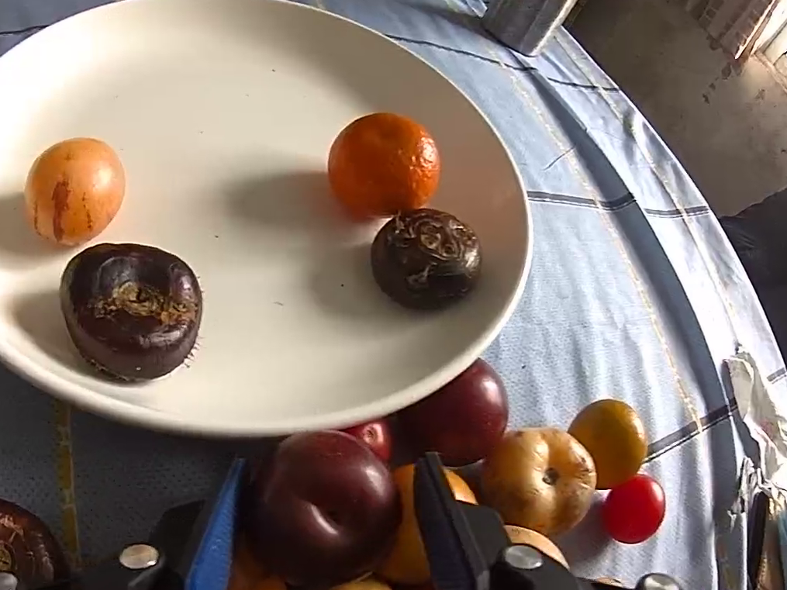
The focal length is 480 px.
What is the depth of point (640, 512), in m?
0.160
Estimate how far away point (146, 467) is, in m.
0.142
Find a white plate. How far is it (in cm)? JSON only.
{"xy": [215, 41], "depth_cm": 22.4}
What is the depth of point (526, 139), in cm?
29.3
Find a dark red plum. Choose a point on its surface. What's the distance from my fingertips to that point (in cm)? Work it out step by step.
Where the fingertips would meet: pixel (330, 474), depth ≈ 13.1 cm
Dark red plum: pixel (327, 506), depth ≈ 10.4 cm
Ahead = object depth - fingertip depth = 10.4 - 13.1 = -2.7 cm
Right of the fingertips ≈ -0.1 cm
Down from the fingertips ≈ 0.0 cm
Total distance = sqrt(ahead^2 + right^2 + down^2) = sqrt((-2.7)^2 + (-0.1)^2 + 0.0^2) = 2.7 cm
